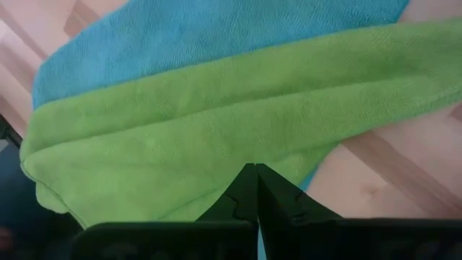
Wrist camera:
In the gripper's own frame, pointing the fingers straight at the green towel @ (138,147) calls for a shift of 3.5 inches left and 1.1 inches down.
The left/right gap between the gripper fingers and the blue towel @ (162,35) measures 2.7 inches left.
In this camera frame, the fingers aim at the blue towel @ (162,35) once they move up.
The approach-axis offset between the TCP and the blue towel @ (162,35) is 4.7 inches.
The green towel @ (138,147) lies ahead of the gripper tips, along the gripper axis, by 3.4 inches.
